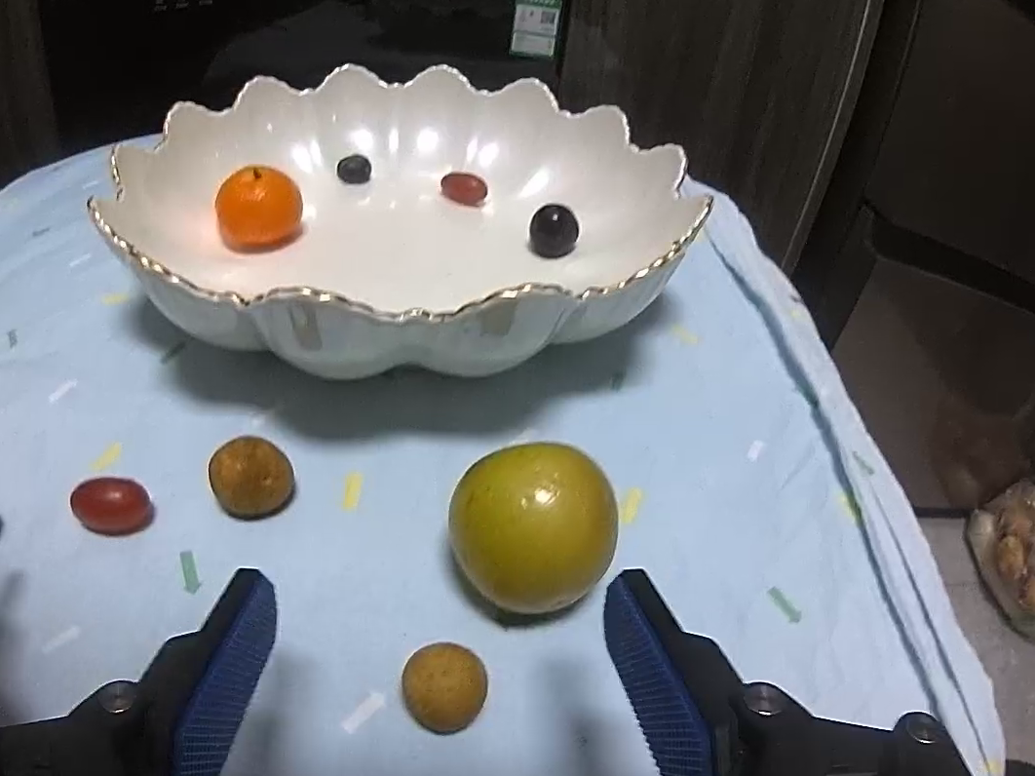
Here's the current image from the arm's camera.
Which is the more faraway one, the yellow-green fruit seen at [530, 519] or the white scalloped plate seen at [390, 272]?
The white scalloped plate

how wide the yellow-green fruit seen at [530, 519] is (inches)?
About 1.8 in

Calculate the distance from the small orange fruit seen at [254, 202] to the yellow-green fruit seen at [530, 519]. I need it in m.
About 0.216 m

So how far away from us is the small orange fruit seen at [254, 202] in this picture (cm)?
About 27.7 cm

